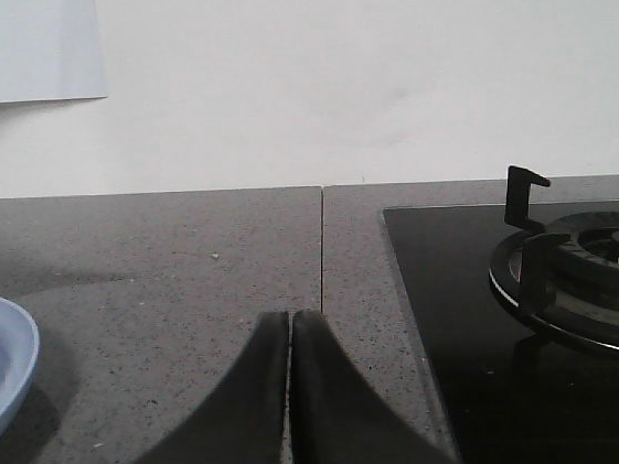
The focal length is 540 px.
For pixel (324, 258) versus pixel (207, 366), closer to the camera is pixel (207, 366).
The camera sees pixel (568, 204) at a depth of 52.3 cm.
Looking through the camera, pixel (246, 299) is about 38.3 cm away.
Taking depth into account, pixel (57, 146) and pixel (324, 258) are 37.8 cm apart.
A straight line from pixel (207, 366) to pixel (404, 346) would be 11.3 cm long.
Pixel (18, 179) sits 64.9 cm from the camera.
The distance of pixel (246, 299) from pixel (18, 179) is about 41.9 cm.
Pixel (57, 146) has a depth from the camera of 63.1 cm.
